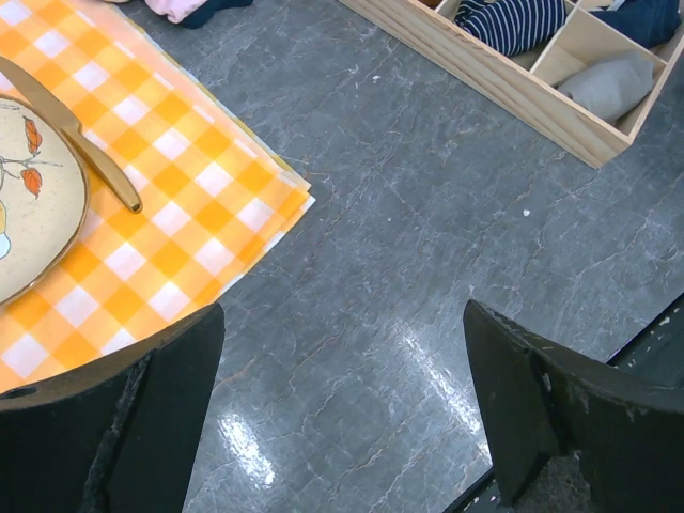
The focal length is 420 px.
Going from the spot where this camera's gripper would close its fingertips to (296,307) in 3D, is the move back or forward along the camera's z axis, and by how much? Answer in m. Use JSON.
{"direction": "forward", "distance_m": 0.207}

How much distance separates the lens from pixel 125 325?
1.084ft

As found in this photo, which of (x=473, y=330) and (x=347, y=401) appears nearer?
(x=473, y=330)

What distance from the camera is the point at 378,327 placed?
359 mm

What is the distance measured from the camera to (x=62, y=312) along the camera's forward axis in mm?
329

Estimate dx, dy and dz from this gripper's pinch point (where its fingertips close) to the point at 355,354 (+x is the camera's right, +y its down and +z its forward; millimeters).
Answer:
(8, 62, 201)

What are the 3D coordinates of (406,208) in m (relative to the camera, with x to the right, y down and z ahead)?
(0.055, -0.046, 0.393)

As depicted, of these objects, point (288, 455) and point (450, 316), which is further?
point (450, 316)

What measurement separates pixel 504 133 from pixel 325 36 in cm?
21.2

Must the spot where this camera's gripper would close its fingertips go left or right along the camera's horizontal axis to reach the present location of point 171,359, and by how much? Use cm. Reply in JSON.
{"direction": "left", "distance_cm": 4.2}

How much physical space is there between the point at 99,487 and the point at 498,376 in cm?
9.5

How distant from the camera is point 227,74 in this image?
0.411 metres

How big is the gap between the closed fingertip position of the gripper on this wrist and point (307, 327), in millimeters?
210

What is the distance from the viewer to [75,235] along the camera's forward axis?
0.325 m

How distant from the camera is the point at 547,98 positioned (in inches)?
15.52

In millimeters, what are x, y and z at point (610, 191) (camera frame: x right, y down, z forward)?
(268, -68, 424)

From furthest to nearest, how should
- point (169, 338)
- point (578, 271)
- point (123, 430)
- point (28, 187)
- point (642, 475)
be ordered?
point (578, 271) > point (28, 187) > point (169, 338) > point (123, 430) > point (642, 475)

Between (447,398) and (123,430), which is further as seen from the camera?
(447,398)

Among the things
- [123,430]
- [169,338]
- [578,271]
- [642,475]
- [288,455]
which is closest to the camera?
[642,475]

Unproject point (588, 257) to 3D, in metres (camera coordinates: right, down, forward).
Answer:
(0.231, -0.001, 0.401)

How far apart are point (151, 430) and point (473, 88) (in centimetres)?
44.4

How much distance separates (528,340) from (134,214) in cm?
34.6

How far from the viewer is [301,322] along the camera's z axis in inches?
13.91

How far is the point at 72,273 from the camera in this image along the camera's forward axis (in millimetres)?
338

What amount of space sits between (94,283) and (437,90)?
37.0 cm

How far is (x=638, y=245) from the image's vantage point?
0.410 m

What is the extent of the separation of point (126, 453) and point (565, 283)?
0.395 m
